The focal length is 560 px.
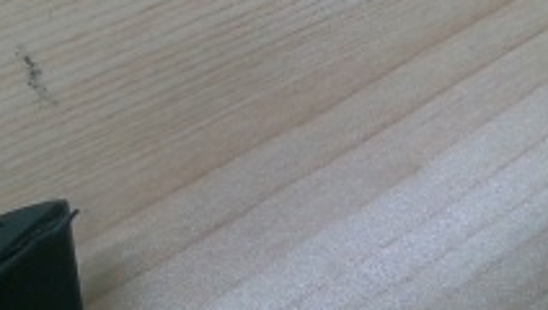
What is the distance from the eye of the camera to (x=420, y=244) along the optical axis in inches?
3.98

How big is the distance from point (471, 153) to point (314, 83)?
0.035m

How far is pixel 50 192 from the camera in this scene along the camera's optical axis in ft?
0.359

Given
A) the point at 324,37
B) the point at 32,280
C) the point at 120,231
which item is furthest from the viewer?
the point at 324,37

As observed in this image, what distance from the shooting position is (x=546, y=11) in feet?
0.418

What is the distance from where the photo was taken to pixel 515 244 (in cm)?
10.0

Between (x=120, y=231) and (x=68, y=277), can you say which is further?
(x=120, y=231)

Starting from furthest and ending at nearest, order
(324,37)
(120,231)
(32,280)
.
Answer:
1. (324,37)
2. (120,231)
3. (32,280)

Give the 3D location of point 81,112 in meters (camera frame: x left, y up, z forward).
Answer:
(0.040, 0.009, 0.118)

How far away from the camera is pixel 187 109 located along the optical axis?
4.63 inches

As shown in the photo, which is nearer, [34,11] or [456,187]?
[456,187]

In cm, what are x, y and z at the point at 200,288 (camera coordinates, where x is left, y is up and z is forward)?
(1.3, -2.4, 9.9)

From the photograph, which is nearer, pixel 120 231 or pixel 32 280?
pixel 32 280

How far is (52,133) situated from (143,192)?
24 mm

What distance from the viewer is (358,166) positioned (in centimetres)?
11.0

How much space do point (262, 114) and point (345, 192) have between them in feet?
0.079

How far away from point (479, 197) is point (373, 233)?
0.022 meters

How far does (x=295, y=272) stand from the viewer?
10.0 centimetres

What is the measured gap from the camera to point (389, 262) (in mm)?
100

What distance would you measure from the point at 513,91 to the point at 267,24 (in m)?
0.055

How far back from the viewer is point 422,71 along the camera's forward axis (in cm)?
12.0

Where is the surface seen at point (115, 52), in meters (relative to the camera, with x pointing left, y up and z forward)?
(0.035, 0.022, 0.126)

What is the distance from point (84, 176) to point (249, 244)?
36mm
